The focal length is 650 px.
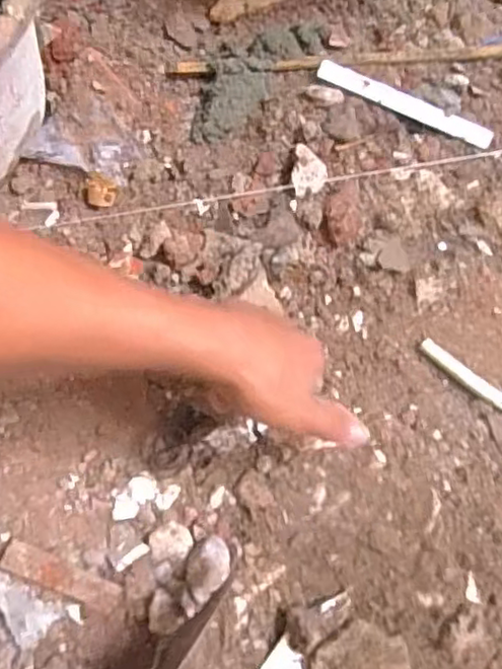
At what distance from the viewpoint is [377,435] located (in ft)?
1.61

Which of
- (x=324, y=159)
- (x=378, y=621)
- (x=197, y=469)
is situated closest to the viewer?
(x=378, y=621)

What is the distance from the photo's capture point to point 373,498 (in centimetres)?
47.6

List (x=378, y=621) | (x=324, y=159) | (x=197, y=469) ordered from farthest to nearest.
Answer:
(x=324, y=159)
(x=197, y=469)
(x=378, y=621)

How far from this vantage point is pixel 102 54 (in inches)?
22.75

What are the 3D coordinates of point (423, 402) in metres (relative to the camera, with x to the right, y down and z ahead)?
(0.134, 0.051, 0.500)

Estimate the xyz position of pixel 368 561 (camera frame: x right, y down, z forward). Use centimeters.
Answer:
(8.4, 15.7, 46.9)

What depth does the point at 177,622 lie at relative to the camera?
446 mm

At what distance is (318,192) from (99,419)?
0.26 metres

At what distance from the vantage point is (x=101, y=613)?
18.13 inches

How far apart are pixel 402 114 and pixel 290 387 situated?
1.034ft

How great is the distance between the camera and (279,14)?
60.1cm

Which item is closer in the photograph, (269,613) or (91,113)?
(269,613)

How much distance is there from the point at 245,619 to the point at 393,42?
0.51 meters

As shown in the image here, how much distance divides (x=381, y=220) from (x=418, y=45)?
19.5 centimetres

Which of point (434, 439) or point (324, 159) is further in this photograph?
point (324, 159)

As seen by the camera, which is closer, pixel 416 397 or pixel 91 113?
pixel 416 397

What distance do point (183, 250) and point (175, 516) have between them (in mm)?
205

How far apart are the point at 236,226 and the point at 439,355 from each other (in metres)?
0.20

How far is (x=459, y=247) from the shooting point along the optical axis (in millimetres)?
539

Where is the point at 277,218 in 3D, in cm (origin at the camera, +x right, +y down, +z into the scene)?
(2.3, -9.9, 53.9)

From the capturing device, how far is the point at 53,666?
0.45 meters

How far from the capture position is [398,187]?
55.2 cm
